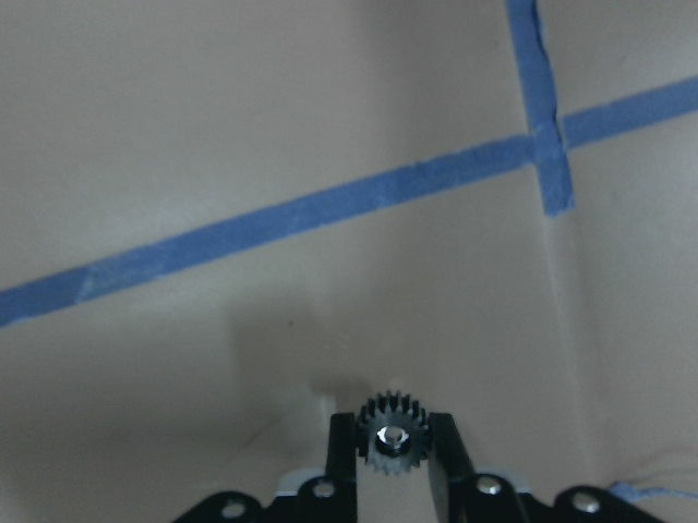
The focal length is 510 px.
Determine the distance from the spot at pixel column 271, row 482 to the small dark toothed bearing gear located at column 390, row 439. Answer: 50 mm
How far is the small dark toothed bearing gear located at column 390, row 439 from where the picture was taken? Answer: 140 mm
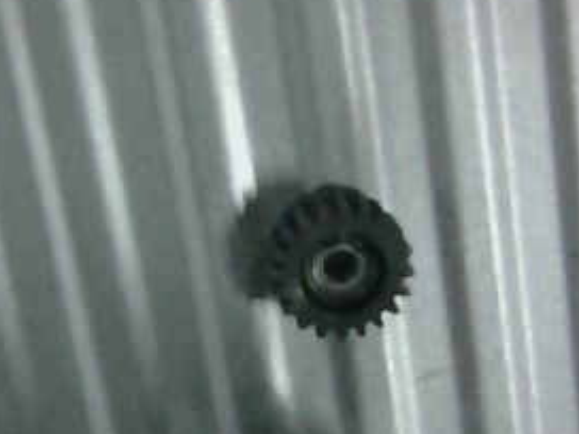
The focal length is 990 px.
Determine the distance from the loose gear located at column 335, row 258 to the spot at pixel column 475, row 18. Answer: 43 mm
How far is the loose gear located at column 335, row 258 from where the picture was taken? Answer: 151 mm
